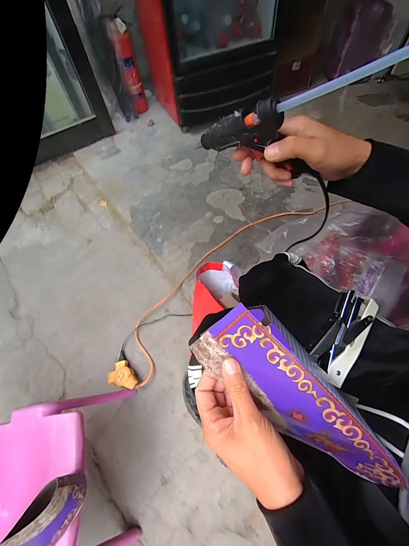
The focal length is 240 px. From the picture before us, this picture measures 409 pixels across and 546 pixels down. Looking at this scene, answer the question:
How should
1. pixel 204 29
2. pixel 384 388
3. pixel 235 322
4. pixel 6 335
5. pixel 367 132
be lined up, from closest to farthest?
pixel 235 322
pixel 384 388
pixel 6 335
pixel 204 29
pixel 367 132

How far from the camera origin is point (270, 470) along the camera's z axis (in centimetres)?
20.2

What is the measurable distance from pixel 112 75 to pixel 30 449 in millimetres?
1575

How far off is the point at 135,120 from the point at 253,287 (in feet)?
4.92

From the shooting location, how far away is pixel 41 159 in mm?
1289

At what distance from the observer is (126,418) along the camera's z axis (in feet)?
2.38

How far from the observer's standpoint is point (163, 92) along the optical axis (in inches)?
52.55

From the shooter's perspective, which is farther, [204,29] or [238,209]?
[204,29]

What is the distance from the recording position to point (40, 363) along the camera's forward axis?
839 millimetres

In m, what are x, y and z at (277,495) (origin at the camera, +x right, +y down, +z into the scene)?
(0.059, 0.181, 0.196)

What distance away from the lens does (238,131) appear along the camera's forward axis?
0.873 ft

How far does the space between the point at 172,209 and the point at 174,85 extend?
588mm

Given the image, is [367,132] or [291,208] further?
[367,132]

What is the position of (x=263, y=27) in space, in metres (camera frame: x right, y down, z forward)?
(0.272, -1.134, 1.113)

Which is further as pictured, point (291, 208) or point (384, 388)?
point (291, 208)

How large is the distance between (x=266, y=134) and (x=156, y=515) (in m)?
0.88

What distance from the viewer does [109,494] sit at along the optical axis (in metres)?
0.66

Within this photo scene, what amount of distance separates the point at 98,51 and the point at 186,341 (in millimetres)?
1400

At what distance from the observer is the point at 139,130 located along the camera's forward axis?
4.702ft

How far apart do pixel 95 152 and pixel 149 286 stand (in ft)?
2.88

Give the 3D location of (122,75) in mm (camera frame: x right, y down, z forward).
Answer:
(-425, -1030, 1255)

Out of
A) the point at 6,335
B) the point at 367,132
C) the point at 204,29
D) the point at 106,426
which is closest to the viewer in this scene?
the point at 106,426

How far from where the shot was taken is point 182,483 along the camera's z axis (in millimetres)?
645
